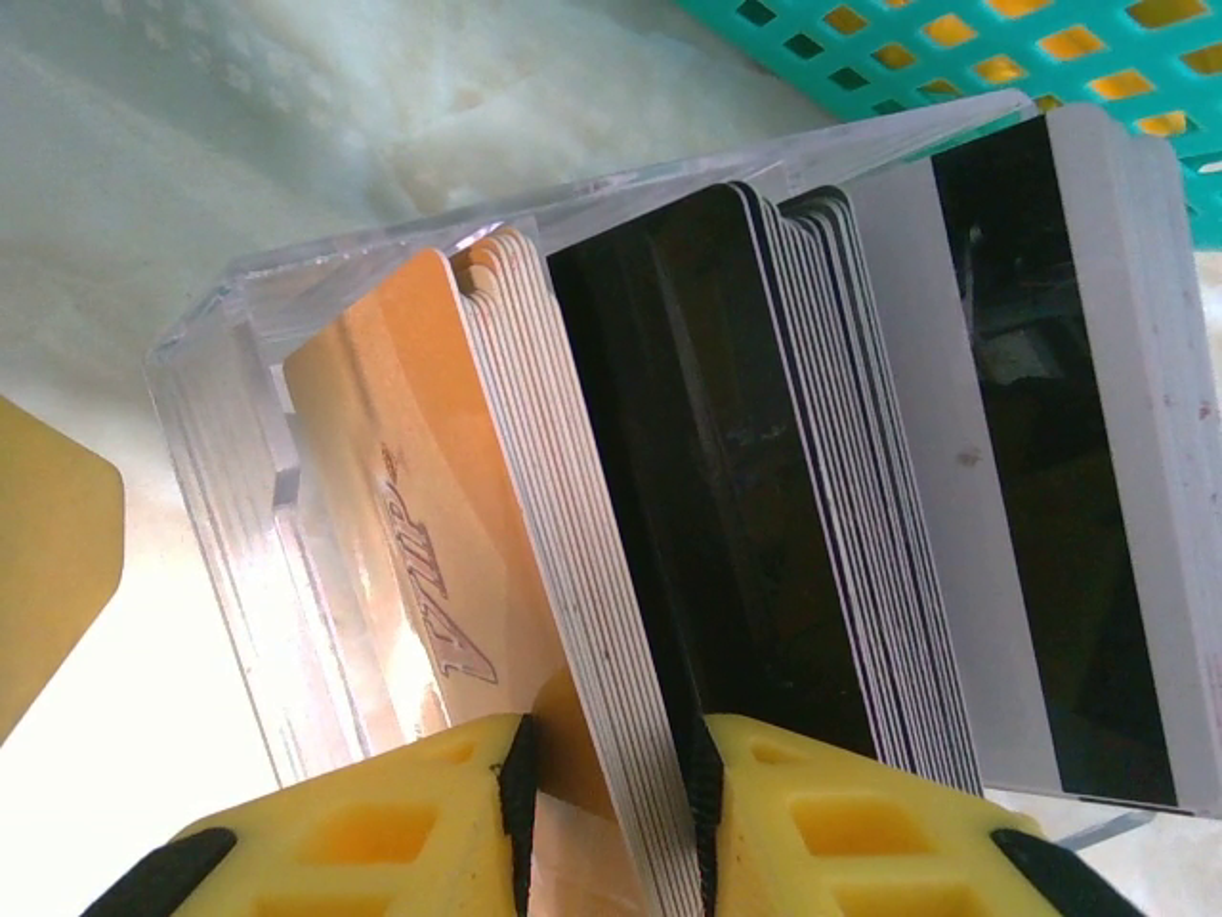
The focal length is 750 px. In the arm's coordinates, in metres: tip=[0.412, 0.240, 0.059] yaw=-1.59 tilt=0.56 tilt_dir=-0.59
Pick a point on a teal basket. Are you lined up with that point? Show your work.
Teal basket: pixel (867, 58)
Going straight down, the gripper lands at: (616, 750)
Offset right in the image ≈ 0.054 m
Offset up in the image ≈ 0.106 m
Image right, in the arm's axes = (cos(yaw), sin(yaw)) = (cos(-1.59), sin(-1.59)) = (-0.019, -1.000)
Image up, in the arm's axes = (-sin(yaw), cos(yaw)) = (1.000, -0.019)
Move = offset right * image right + offset up * image up = 0.054 * (-0.019, -1.000) + 0.106 * (1.000, -0.019) = (0.105, -0.056) m
New position = tip + move = (0.412, 0.240) + (0.105, -0.056) = (0.517, 0.184) m
Distance to move = sqrt(0.105^2 + (-0.056)^2) = 0.119 m
Lined up (within 0.02 m)? 0.119 >= 0.02, so no
